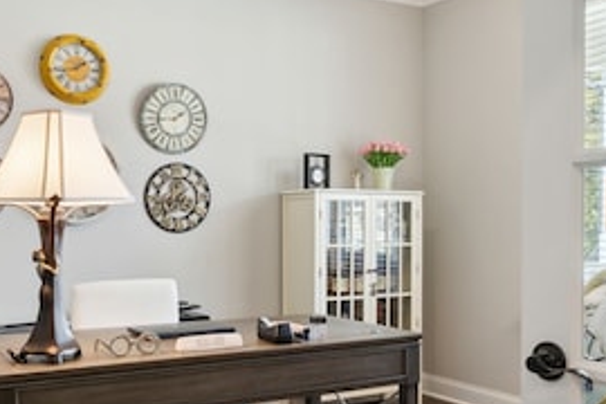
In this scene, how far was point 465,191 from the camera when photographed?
4866 mm

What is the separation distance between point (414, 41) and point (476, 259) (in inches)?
63.0

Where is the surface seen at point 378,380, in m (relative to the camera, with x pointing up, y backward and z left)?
(-0.63, -2.59, -0.27)

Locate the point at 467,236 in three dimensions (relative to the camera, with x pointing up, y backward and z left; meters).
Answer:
(-0.23, -4.83, -1.07)

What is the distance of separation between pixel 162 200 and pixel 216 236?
1.30 feet

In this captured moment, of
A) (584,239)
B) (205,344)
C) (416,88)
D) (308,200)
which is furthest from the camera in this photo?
(416,88)

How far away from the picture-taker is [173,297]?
3.45 m

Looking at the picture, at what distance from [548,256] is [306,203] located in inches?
129

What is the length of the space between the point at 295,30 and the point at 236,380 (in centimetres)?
298

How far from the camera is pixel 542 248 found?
1200 mm

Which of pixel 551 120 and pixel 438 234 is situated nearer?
pixel 551 120

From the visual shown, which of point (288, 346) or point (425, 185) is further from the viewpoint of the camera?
point (425, 185)

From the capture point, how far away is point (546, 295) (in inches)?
46.8

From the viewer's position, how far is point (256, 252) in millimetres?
4600

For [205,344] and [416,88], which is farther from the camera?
[416,88]

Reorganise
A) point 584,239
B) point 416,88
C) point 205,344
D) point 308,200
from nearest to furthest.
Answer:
point 584,239 → point 205,344 → point 308,200 → point 416,88

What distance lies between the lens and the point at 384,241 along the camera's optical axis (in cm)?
465

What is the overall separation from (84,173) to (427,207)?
131 inches

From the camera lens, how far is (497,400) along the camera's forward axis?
451 cm

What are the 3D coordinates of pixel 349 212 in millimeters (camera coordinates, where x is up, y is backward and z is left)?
(-66, -4500, -280)

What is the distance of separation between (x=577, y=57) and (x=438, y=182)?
3.98 m

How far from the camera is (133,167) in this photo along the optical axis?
4.24 metres

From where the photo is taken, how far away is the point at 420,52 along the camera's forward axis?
5.28m
